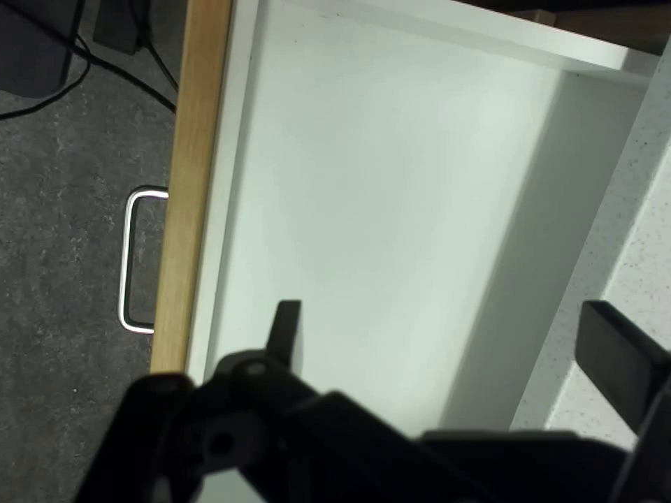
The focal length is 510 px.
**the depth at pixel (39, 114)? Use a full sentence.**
In this image, the depth of pixel (39, 114) is roughly 92.6 centimeters.

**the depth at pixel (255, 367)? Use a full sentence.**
In this image, the depth of pixel (255, 367) is roughly 11.6 centimeters.

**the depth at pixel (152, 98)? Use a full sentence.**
In this image, the depth of pixel (152, 98) is roughly 94.7 centimeters.

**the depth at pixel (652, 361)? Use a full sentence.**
In this image, the depth of pixel (652, 361) is roughly 12.4 centimeters.

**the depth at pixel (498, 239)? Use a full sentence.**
In this image, the depth of pixel (498, 239) is roughly 40.7 centimeters.

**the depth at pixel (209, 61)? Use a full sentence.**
In this image, the depth of pixel (209, 61) is roughly 24.8 centimeters.

